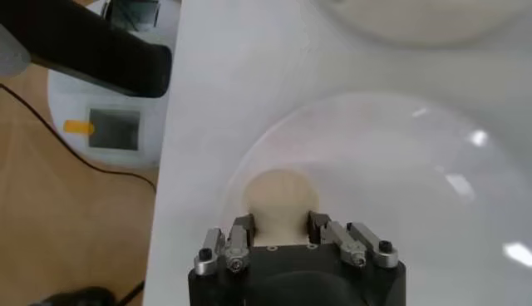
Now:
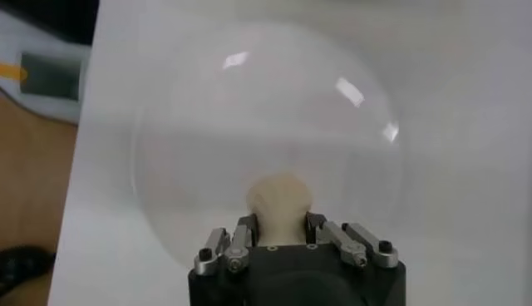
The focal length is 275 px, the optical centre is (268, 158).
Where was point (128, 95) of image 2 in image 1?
[203, 182]
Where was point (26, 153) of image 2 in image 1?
[92, 197]
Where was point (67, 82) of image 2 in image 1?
[128, 133]
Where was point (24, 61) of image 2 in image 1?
[92, 116]
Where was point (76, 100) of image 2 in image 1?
[136, 149]
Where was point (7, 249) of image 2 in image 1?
[79, 291]
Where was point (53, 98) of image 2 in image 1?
[116, 149]
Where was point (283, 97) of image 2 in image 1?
[379, 174]
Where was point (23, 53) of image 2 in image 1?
[91, 110]
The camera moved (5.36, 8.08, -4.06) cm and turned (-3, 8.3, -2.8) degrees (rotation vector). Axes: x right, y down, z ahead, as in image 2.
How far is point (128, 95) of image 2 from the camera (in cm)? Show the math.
Match in image 1: (203, 182)
Lens distortion: small
Without the rotation = (203, 182) rotated by (3, -8.3, 2.8) degrees = (159, 164)
Shift in y = 164 - 95 = 69 px
Pixels from centre = 164 - 158 = 6 px
Depth = (focal length · move down - pixels from centre · move ahead) / shift = (275 · 8.08 - 6 · (-4.06)) / 69 = (2222 - (-24.36)) / 69 = 2246.36 / 69 = 32.6 cm
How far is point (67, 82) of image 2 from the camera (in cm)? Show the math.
Match in image 1: (128, 133)
Lens distortion: small
Without the rotation = (128, 133) rotated by (3, -8.3, 2.8) degrees = (74, 107)
Shift in y = 107 - 82 = 25 px
Pixels from centre = 107 - 158 = -51 px
Depth = (focal length · move down - pixels from centre · move ahead) / shift = (275 · 8.08 - (-51) · (-4.06)) / 25 = (2222 - 207.06) / 25 = 2014.94 / 25 = 80.6 cm
